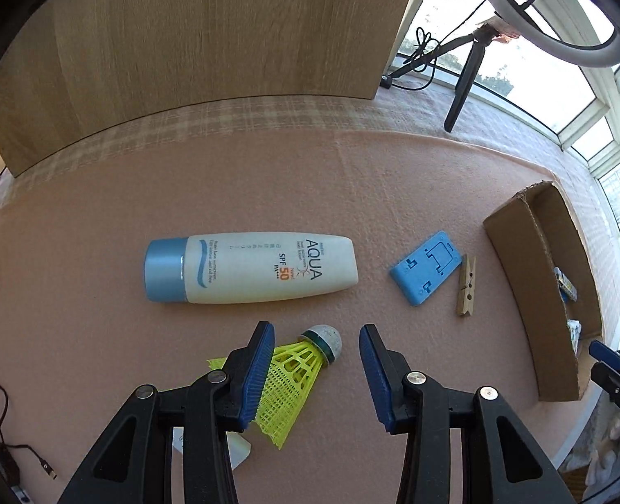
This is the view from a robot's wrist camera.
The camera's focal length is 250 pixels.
<question>Find the distance between the surface at (434, 238) and the camera. Answer in centimeters. Round it.</question>
<answer>About 21cm from the camera.</answer>
<question>Depth ordering question: the surface at (282, 64) in front of the surface at (261, 376) relative to the camera?</question>
<answer>no</answer>
<question>Estimate the camera's range to the surface at (156, 160). Answer in centimeters. Round it.</question>
<answer>Approximately 20cm.</answer>
<question>Of the two, the surface at (212, 216) and the surface at (189, 132), which is closest to the camera?</question>
<answer>The surface at (212, 216), I think.</answer>
<question>Give the depth of the surface at (453, 373) relative to the camera. Answer in centimeters. Round it.</question>
<answer>Depth: 17cm.</answer>
<question>Kindly provide the distance between the surface at (282, 64) and the surface at (156, 160). Answer in centimeters. Round it.</question>
<answer>Around 16cm.</answer>
<question>Q: distance between the surface at (261, 376) and the surface at (434, 238) in centimeters? Round it.</question>
<answer>Close to 19cm.</answer>
<question>Compute the norm of the vector from the surface at (453, 373) to the surface at (212, 216). Answer in centimeters. Round it.</question>
<answer>It comes to 24cm.</answer>
